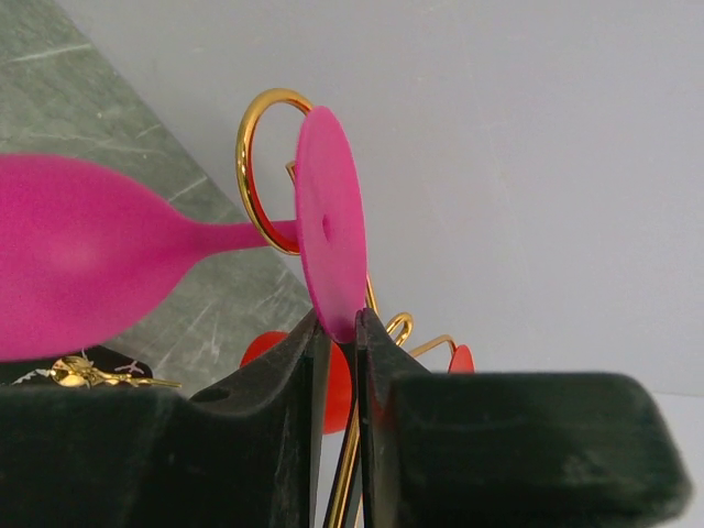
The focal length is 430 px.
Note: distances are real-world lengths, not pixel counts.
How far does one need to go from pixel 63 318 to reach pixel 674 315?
0.471 meters

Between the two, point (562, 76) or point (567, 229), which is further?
point (567, 229)

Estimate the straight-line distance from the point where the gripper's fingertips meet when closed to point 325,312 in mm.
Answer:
30

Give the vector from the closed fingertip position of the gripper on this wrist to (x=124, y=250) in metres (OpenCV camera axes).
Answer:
(-0.069, -0.020, -0.018)

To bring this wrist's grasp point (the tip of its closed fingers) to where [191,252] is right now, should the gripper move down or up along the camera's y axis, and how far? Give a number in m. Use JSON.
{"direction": "up", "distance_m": 0.020}

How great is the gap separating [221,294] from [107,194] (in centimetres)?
35.1

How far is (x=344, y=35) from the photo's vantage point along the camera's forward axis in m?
0.293

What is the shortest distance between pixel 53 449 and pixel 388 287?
49.5 centimetres

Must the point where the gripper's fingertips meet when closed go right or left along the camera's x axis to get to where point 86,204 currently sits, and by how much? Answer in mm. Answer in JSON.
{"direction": "left", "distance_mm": 79}

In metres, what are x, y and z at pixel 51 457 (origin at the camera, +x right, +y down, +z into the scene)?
(-0.022, 0.014, 0.031)

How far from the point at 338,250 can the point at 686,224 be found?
0.316 metres

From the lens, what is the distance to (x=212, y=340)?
1.504 ft

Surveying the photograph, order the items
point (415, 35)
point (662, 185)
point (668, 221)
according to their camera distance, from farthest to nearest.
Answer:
point (668, 221)
point (662, 185)
point (415, 35)

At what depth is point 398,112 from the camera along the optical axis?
1.082 feet

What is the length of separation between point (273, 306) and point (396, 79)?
1.071ft

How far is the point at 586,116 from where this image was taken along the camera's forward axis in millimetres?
287

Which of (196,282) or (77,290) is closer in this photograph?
(77,290)

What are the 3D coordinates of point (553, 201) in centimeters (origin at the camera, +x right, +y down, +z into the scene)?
(15.8, -4.8, 35.1)

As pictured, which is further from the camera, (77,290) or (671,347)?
(671,347)

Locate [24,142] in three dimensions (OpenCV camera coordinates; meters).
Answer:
(-0.249, -0.088, 0.317)

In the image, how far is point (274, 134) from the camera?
1.276ft

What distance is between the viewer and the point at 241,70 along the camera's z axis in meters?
0.342

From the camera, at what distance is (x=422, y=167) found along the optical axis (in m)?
0.366

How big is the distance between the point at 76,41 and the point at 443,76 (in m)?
0.301

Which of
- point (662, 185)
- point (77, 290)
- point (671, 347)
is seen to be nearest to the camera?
point (77, 290)

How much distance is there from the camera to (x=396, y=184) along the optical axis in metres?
0.391

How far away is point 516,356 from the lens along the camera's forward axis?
1.763 feet
